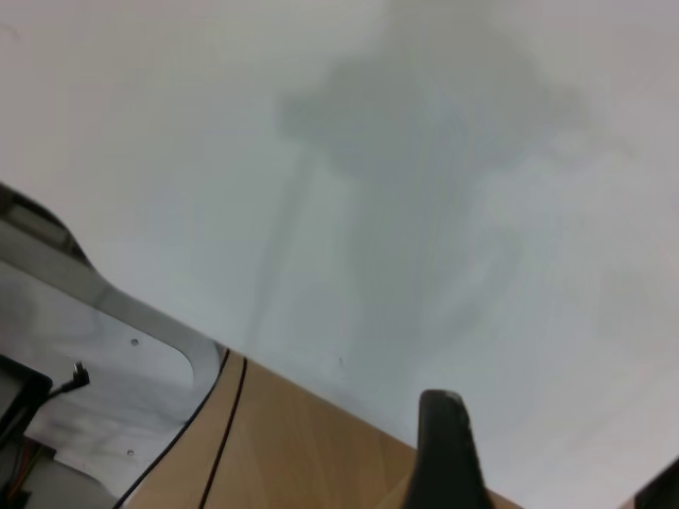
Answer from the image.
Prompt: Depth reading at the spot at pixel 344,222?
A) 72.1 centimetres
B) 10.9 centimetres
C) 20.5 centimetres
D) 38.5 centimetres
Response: D

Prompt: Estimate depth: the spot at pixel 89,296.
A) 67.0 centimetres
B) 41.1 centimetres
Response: A

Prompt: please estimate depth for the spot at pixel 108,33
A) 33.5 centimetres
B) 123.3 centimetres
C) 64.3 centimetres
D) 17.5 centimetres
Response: A

